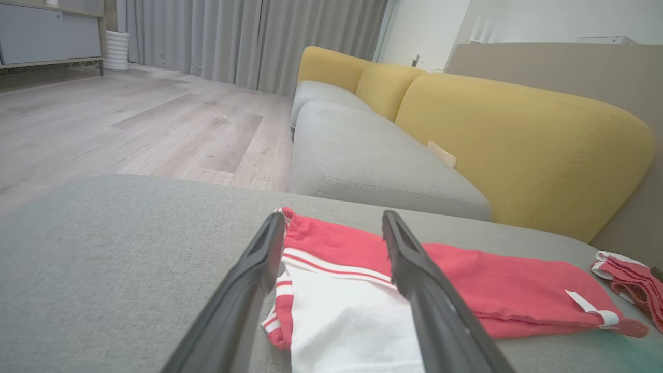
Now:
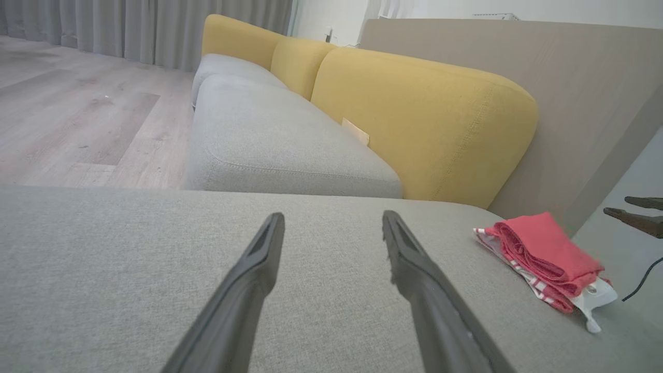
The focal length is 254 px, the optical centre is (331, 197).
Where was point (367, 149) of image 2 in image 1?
[454, 171]
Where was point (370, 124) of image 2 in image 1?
[458, 147]
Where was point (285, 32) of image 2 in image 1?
[371, 58]
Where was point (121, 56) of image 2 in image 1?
[233, 82]
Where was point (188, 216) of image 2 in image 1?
[324, 215]
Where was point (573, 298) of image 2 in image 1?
out of view
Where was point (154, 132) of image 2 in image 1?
[260, 148]
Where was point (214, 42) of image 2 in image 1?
[309, 70]
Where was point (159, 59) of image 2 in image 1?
[261, 85]
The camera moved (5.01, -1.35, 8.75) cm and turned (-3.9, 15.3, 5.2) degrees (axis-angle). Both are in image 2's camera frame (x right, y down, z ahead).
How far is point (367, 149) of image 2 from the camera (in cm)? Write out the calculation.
In image 1: (454, 171)
Lens distortion: small
Corrected for the turn = (454, 171) rotated by (3.9, -15.3, -5.2) degrees = (376, 149)
Disparity in x = 376 - 367 = 9 px, too small to triangulate
Depth by eye: about 86.1 cm
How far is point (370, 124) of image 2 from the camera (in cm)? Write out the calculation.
In image 1: (458, 147)
Lens distortion: small
Corrected for the turn = (458, 147) rotated by (3.9, -15.3, -5.2) degrees = (378, 126)
Disparity in x = 378 - 370 = 8 px, too small to triangulate
Depth by eye: about 99.5 cm
